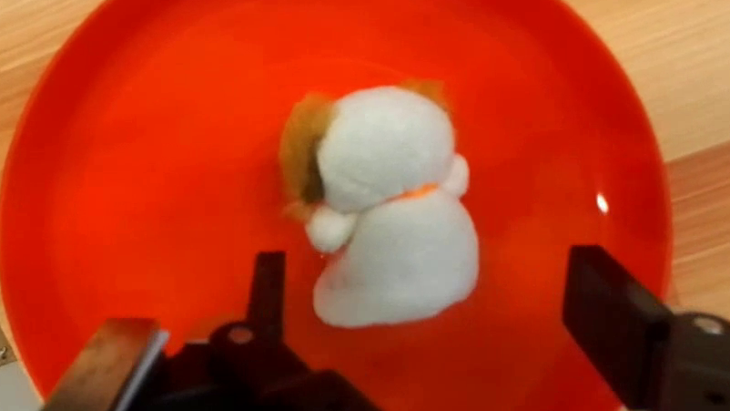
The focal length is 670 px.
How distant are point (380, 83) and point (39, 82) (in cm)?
9.3

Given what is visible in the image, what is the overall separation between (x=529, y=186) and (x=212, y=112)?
0.09 m

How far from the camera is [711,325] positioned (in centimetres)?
12.7

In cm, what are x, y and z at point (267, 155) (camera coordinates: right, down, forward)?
(-2.9, -1.5, 19.6)

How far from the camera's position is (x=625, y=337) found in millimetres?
141

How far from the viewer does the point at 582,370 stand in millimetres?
200

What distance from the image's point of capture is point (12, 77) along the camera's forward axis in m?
0.19

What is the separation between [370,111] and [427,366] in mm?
87

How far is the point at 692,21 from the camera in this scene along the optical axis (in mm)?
189

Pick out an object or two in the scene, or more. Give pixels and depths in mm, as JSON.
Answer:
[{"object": "plate", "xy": [166, 126], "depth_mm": 192}, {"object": "plush animal", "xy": [408, 269], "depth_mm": 173}]

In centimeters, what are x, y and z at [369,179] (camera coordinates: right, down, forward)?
(0.1, -0.6, 16.9)

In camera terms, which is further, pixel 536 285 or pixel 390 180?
pixel 536 285

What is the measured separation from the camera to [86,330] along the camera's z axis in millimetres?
198

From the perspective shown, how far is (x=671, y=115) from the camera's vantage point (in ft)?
0.64

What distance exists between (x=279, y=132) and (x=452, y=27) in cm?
5.6

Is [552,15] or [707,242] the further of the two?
[707,242]

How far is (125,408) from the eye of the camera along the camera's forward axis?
0.317 feet

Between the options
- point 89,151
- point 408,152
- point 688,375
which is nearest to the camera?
point 688,375
